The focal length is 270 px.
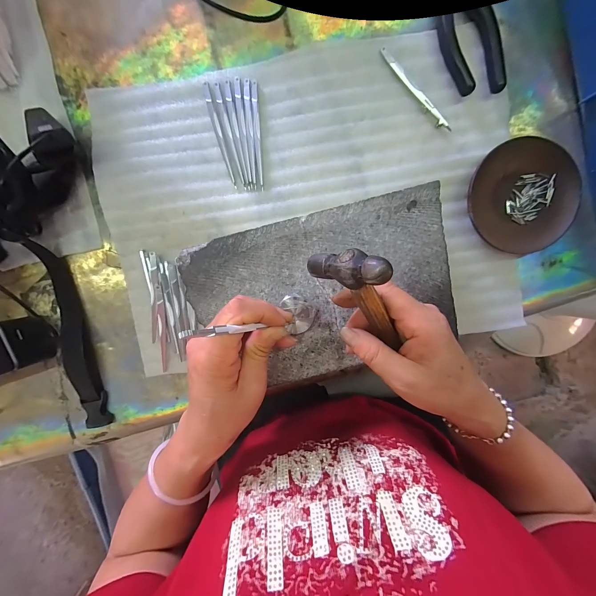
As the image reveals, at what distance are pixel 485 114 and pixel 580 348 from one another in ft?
3.38

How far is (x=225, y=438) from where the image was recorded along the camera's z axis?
20.0 centimetres

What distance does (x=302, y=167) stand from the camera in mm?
294

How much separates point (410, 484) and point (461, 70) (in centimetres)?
39.2

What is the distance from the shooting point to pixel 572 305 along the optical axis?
73.9cm

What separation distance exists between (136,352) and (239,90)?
0.31 meters

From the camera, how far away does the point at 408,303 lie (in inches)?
7.58

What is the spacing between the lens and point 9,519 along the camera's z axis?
98.1 centimetres

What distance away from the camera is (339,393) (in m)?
0.41

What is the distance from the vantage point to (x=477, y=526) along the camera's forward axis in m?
0.19

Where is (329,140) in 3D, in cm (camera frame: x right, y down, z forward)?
(3.4, -16.9, 29.2)

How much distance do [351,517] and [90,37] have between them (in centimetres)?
50.4

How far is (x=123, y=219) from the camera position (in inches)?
11.62

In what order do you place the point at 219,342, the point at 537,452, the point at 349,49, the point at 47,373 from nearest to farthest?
1. the point at 219,342
2. the point at 537,452
3. the point at 349,49
4. the point at 47,373

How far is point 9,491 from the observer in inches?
37.41

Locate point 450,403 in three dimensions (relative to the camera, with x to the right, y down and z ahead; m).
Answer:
(0.109, 0.075, 0.195)

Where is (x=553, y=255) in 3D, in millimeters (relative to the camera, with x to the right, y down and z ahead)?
(289, -47, 307)

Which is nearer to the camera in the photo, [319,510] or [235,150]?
[319,510]

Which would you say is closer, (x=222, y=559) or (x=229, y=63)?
(x=222, y=559)

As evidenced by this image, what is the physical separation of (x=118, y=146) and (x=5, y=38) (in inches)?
5.55

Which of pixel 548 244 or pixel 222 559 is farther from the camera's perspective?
pixel 548 244

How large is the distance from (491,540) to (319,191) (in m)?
0.32

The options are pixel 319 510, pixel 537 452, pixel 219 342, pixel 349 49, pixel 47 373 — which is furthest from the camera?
pixel 47 373
